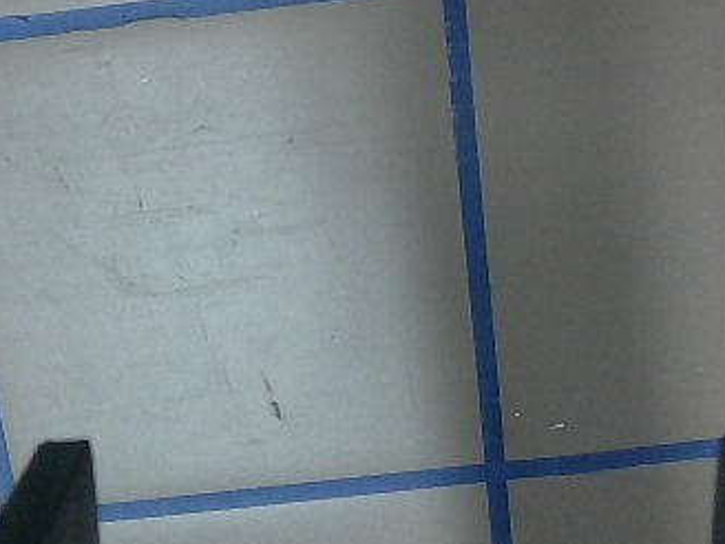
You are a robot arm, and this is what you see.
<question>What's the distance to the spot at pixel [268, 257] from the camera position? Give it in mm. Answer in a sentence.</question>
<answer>From where the picture was taken, the spot at pixel [268, 257] is about 478mm away.</answer>
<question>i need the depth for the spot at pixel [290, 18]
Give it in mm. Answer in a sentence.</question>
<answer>The distance between the lens and the spot at pixel [290, 18] is 447mm.</answer>
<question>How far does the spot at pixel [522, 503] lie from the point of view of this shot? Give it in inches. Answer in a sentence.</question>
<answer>The spot at pixel [522, 503] sits 20.3in from the camera.</answer>
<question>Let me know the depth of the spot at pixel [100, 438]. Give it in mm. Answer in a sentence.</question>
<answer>From the lens, the spot at pixel [100, 438] is about 502mm away.</answer>
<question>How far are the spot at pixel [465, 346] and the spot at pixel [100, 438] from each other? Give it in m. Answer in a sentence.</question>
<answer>The 3D distance between the spot at pixel [465, 346] and the spot at pixel [100, 438] comes to 0.181m.</answer>
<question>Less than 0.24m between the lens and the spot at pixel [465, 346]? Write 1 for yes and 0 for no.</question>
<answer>0</answer>
